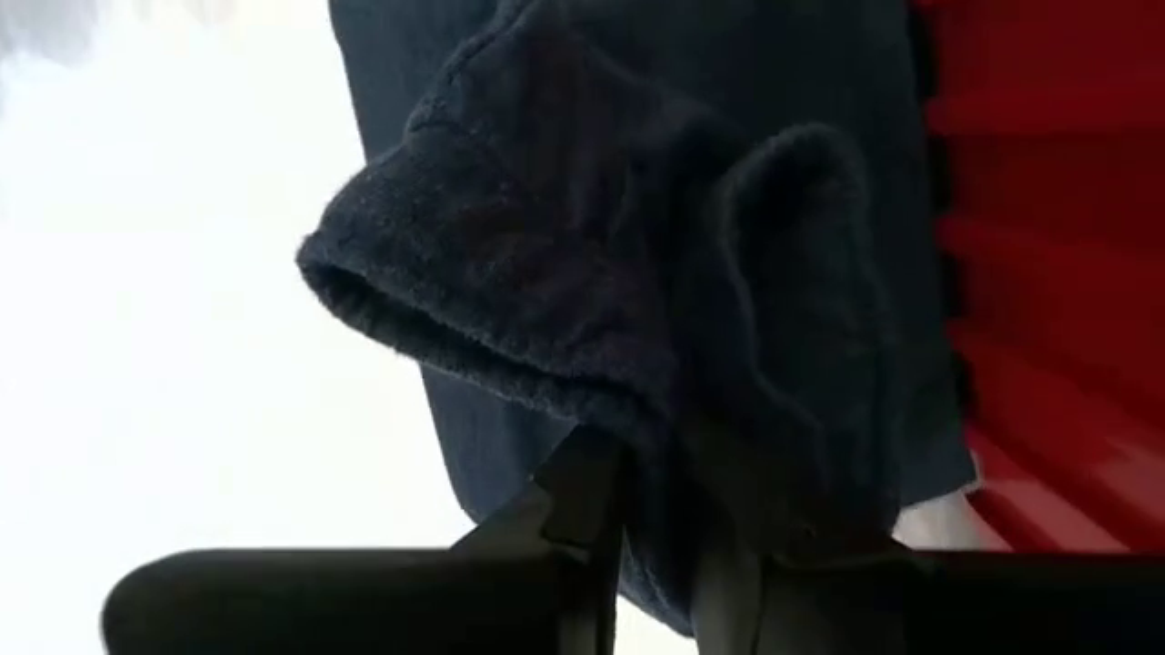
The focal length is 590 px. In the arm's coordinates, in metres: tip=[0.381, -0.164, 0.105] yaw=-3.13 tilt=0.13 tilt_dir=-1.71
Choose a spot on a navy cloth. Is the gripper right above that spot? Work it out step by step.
Navy cloth: pixel (665, 437)
Where the gripper would land: (607, 313)
Error right in the picture ≈ 0.002 m
Error up in the picture ≈ 0.005 m, ignoring height (the point only appears below the landing spot because of the viewpoint)
Picture right, in the arm's axes = (cos(yaw), sin(yaw)) = (cos(-3.13), sin(-3.13)) = (-1.000, -0.012)
Picture up, in the arm's axes = (-sin(yaw), cos(yaw)) = (0.012, -1.000)
Move = error right * picture right + error up * picture up = 0.002 * (-1.000, -0.012) + 0.005 * (0.012, -1.000) = (-0.002, -0.005) m
Target = tip + move = (0.381, -0.164) + (-0.002, -0.005) = (0.379, -0.169) m
Distance to move = sqrt((-0.002)^2 + (-0.005)^2) = 0.005 m
Lined up (within 0.02 m)? 0.005 < 0.02, so yes
